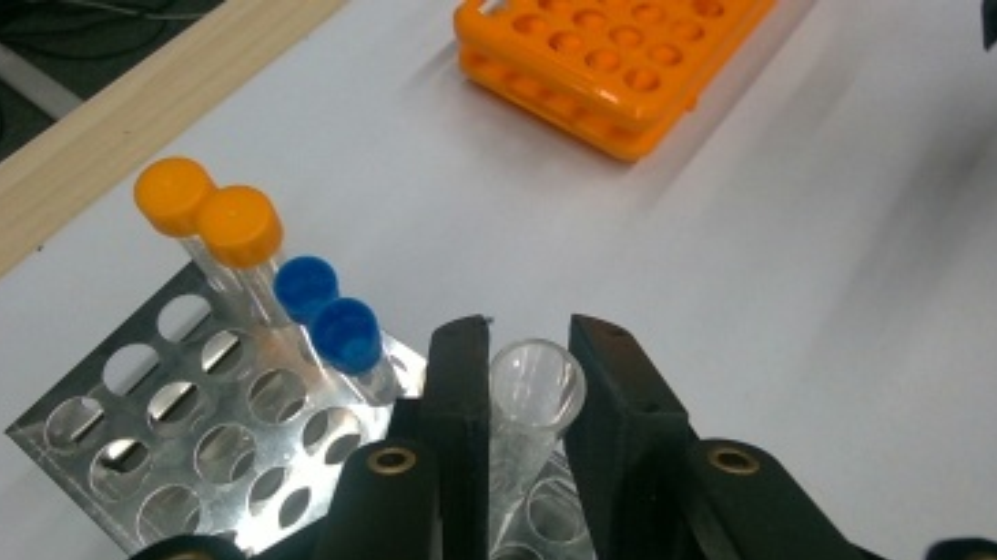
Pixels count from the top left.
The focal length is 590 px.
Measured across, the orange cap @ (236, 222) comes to 2 centimeters.
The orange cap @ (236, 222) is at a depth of 16 centimeters.
